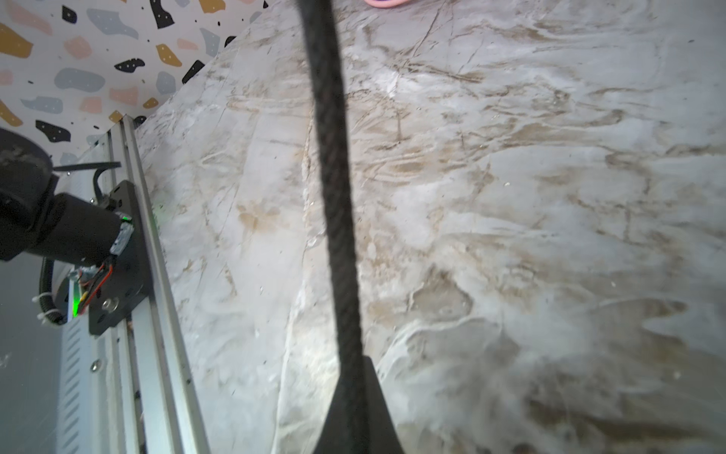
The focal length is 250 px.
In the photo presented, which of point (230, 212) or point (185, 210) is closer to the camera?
point (230, 212)

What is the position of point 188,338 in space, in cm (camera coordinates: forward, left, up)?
(21.8, 14.4, -9.1)

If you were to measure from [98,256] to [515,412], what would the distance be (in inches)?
15.41

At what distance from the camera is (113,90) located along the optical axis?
1.498 feet

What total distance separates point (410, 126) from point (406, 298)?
0.462 ft

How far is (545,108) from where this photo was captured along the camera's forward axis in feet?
0.621

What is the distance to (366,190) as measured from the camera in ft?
0.705

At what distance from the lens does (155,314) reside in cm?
24.3

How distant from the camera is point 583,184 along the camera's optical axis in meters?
0.159

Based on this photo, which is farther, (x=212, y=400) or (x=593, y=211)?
(x=212, y=400)

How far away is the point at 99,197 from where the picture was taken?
0.338 metres

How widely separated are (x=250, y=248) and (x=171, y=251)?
10.7 cm

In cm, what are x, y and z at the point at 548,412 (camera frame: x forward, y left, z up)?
(12.3, -9.3, -8.5)

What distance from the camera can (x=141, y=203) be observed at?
0.333 m

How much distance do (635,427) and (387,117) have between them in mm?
240

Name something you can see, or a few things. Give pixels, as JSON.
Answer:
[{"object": "cable", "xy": [330, 157]}]

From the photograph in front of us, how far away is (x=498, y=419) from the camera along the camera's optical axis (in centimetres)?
12.9

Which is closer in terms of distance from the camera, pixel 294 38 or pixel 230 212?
pixel 230 212
